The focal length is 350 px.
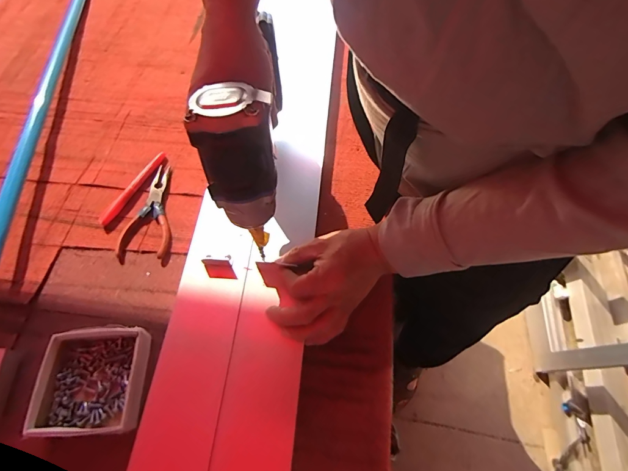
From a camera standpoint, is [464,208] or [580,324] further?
[580,324]

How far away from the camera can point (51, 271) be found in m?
0.446

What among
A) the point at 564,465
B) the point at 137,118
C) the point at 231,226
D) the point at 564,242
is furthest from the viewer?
the point at 564,465

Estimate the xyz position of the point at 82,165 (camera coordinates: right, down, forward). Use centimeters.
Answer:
(-34.5, -10.4, 51.6)

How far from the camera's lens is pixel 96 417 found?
36.7 cm

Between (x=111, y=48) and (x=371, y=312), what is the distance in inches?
25.74

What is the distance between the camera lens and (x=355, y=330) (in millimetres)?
407

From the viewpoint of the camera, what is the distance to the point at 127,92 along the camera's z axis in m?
0.577

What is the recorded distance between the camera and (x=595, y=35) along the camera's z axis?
0.518ft

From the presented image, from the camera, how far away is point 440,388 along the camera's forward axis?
3.293ft

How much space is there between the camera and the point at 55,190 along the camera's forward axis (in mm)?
495

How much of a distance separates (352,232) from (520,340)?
3.103ft

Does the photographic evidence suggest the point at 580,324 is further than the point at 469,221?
Yes

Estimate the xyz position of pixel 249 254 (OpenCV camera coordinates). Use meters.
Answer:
(-0.079, 0.023, 0.426)

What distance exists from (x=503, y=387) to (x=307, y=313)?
36.07 inches

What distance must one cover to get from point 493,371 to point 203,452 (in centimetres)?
95.9

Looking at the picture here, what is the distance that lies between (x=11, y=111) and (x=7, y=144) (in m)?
0.068

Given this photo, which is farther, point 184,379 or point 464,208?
point 184,379

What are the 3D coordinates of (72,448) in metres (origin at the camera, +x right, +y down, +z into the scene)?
(-0.244, 0.215, 0.351)

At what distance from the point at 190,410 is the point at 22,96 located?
59.0 cm

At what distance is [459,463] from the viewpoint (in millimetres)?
934

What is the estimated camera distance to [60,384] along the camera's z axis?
38.0cm

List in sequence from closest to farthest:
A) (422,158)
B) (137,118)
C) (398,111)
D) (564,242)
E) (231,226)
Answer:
1. (564,242)
2. (398,111)
3. (422,158)
4. (231,226)
5. (137,118)
